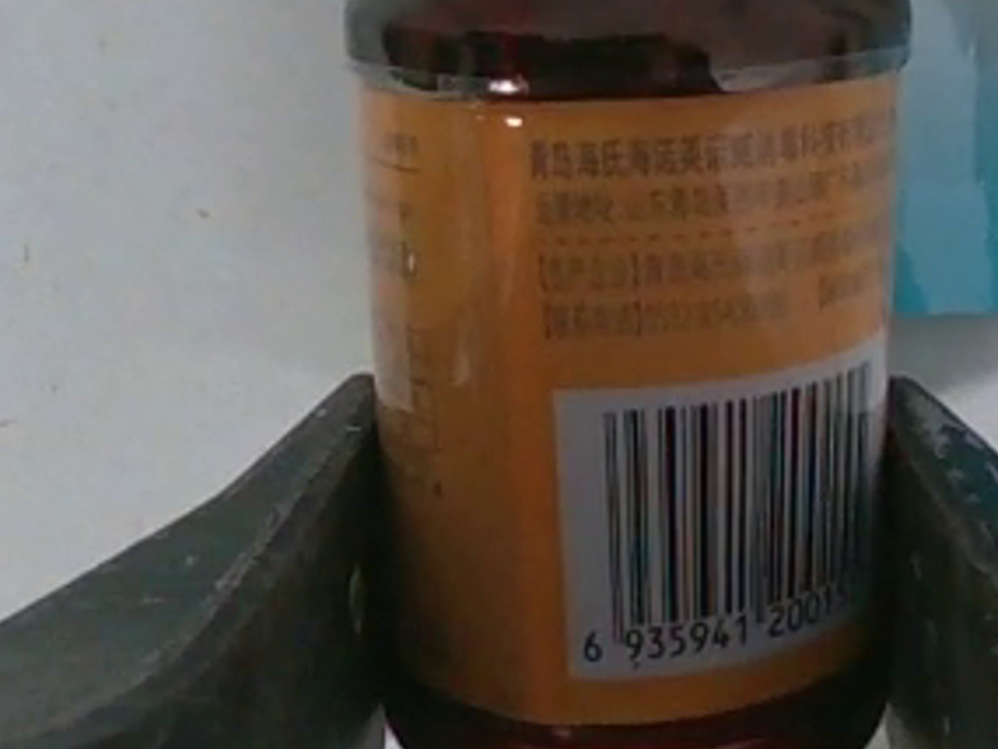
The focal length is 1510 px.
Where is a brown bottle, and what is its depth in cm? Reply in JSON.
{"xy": [625, 26], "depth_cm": 10.2}
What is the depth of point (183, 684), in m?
0.08
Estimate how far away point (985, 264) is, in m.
0.14
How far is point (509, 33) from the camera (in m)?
0.10
